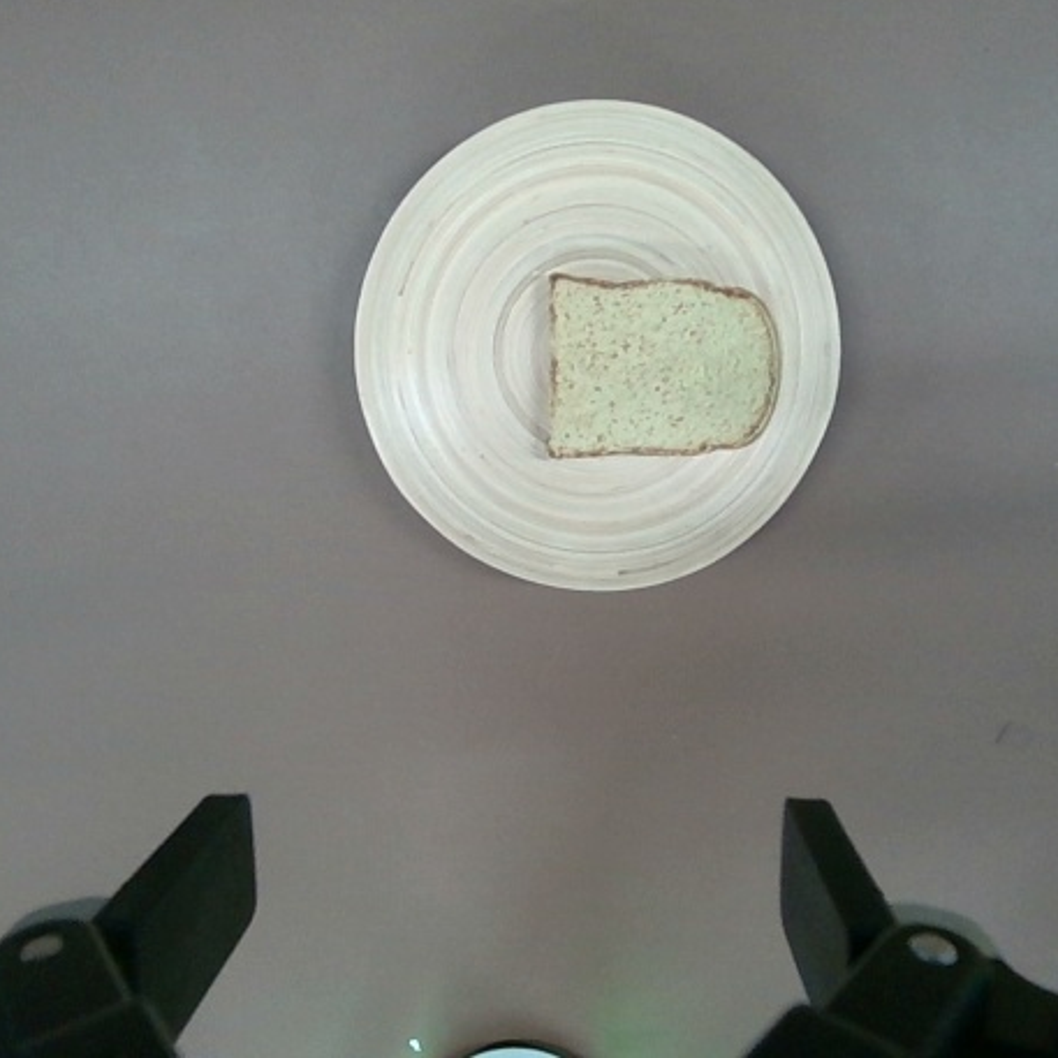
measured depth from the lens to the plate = 59.1 cm
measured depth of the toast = 57.3 cm
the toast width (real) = 14.3 cm
